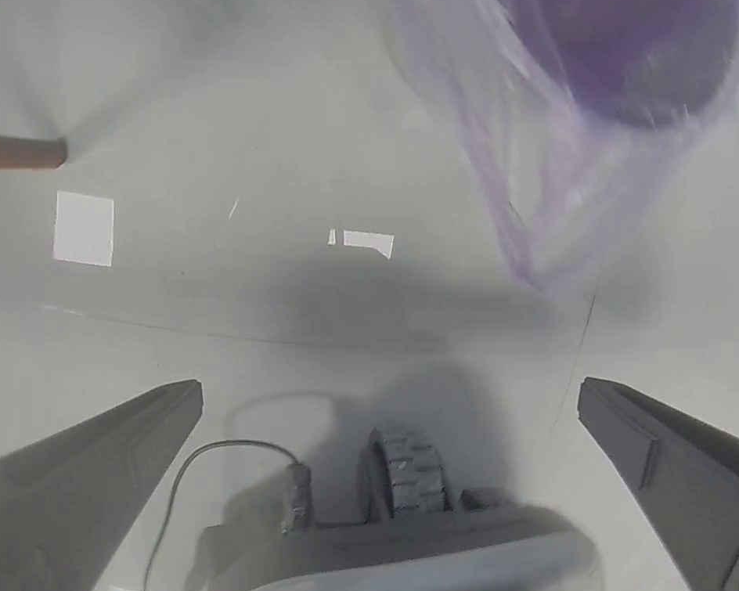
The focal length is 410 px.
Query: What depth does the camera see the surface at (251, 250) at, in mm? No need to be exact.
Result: 397
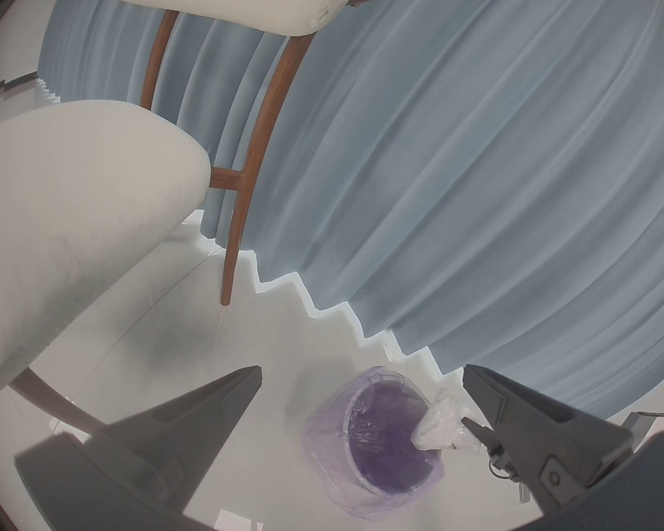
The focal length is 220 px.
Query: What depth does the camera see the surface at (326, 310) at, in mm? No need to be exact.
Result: 743
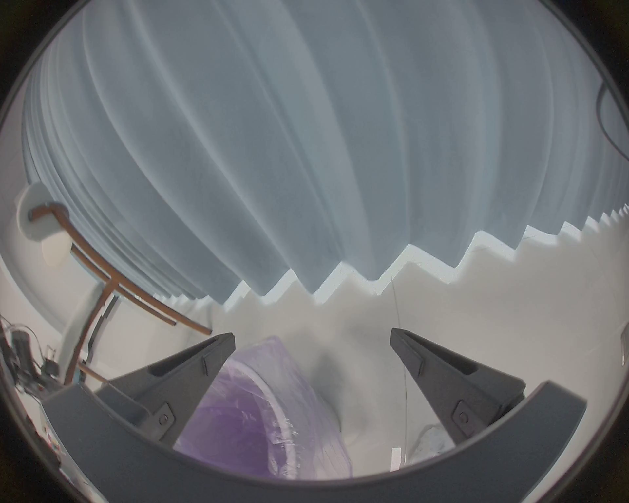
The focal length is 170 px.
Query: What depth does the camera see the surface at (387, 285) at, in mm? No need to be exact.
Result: 432
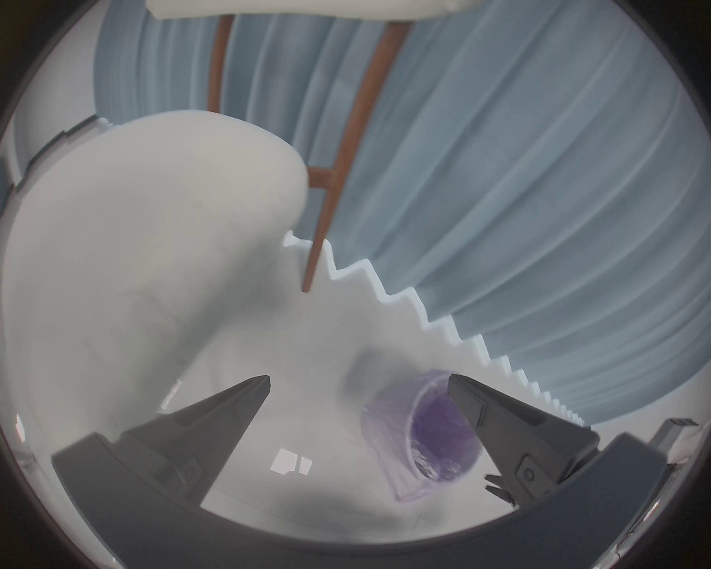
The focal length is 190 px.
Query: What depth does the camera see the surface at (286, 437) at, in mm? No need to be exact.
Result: 372
